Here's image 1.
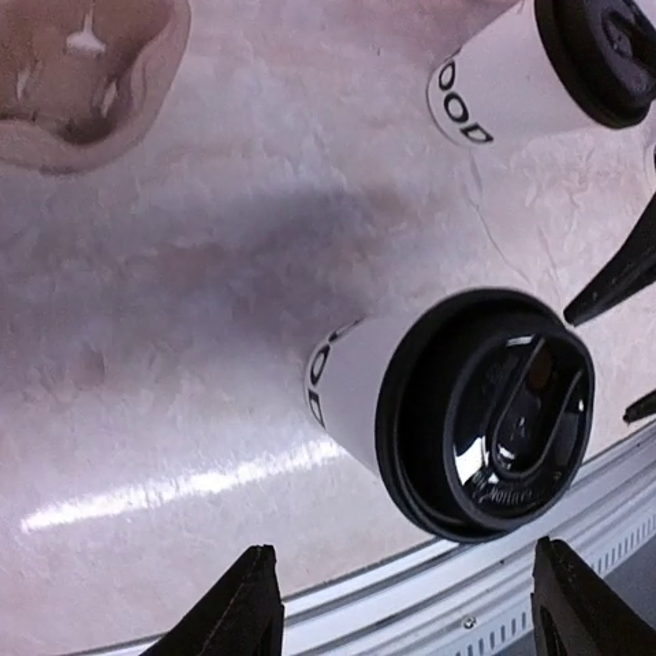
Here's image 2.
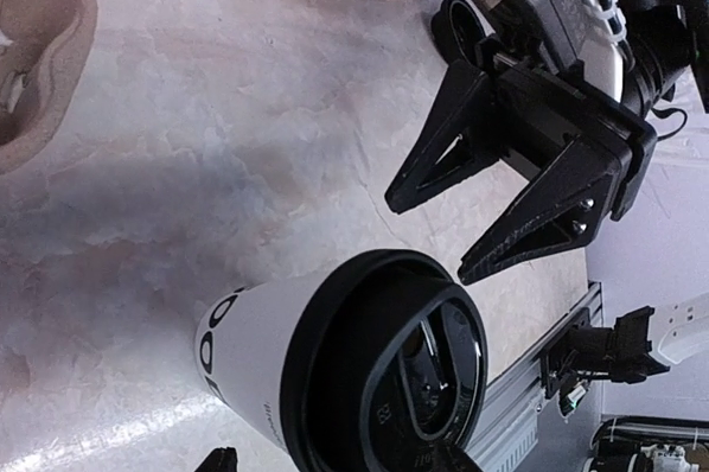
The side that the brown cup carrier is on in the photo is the left.
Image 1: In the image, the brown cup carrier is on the left.
